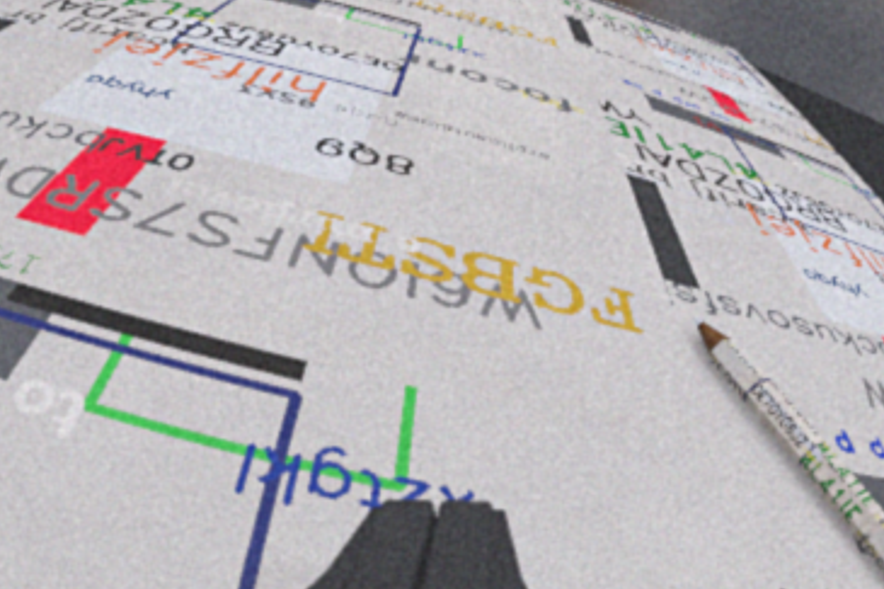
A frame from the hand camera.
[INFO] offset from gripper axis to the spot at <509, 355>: Right 0.011 m / up 0.017 m.
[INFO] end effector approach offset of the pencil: 0.073 m.
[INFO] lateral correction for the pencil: Right 0.104 m.
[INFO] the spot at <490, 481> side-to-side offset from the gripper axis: Right 0.006 m.
